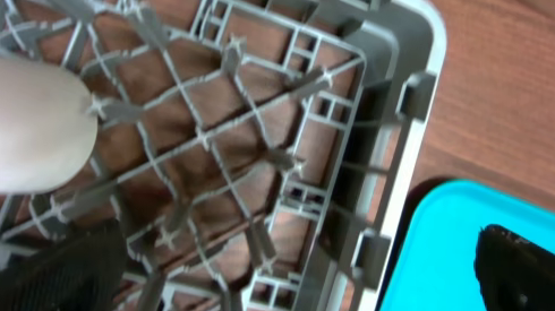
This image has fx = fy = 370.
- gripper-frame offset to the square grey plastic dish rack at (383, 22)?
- right: 53 millimeters / up: 19 millimeters / forward: 167 millimeters
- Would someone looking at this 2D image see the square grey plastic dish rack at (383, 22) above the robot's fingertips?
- yes
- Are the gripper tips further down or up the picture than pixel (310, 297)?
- up
